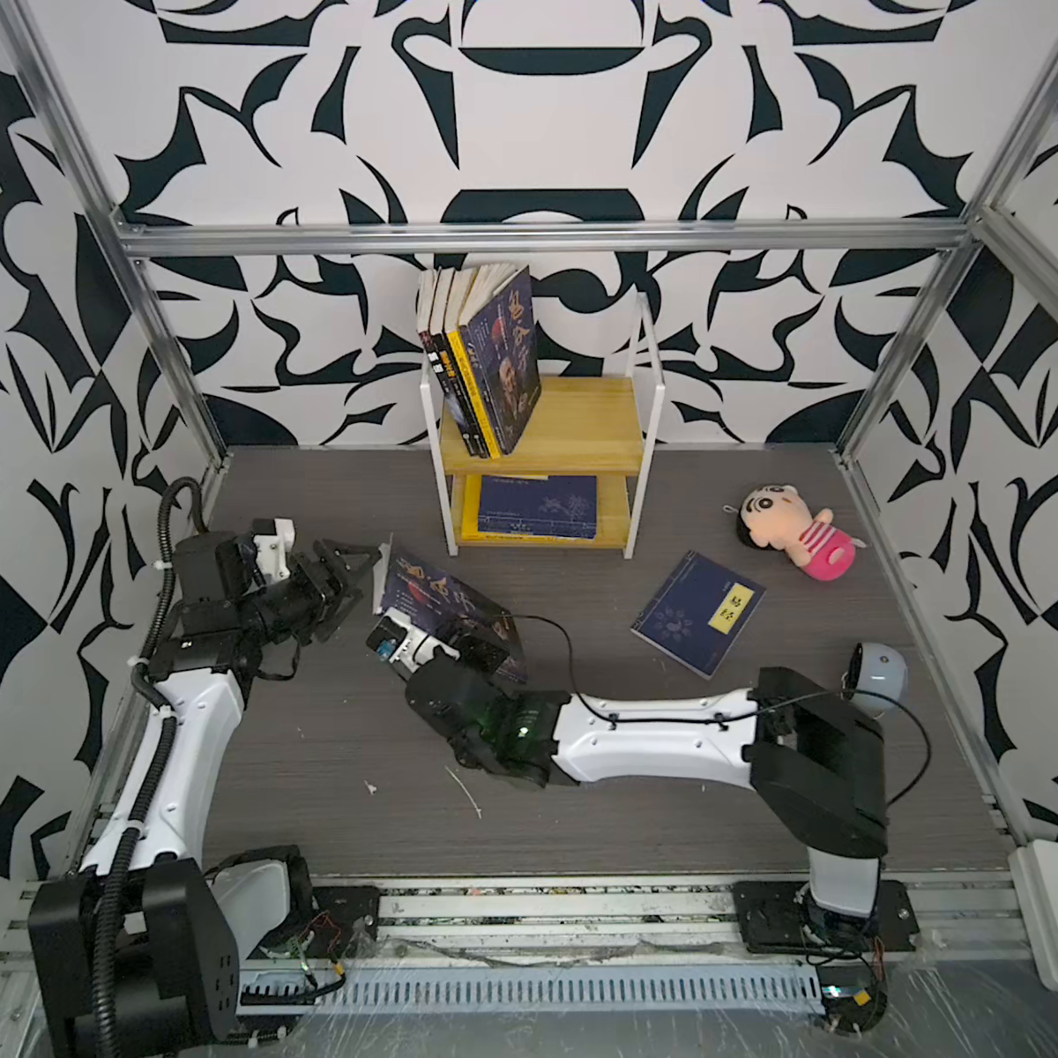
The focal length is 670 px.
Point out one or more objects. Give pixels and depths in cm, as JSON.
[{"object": "black deer antler book", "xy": [473, 431], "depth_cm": 89.9}, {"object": "yellow cartoon book on shelf", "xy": [472, 528], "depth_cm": 105.7}]
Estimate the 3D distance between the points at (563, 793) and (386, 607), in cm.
34.5
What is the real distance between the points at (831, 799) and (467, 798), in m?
0.493
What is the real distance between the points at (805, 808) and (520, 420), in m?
0.633
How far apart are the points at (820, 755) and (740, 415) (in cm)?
86.3
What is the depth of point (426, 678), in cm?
61.4
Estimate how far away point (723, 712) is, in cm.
50.3
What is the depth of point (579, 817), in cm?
83.5
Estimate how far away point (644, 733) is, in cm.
53.5
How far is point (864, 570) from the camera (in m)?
1.050
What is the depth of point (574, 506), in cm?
105.7
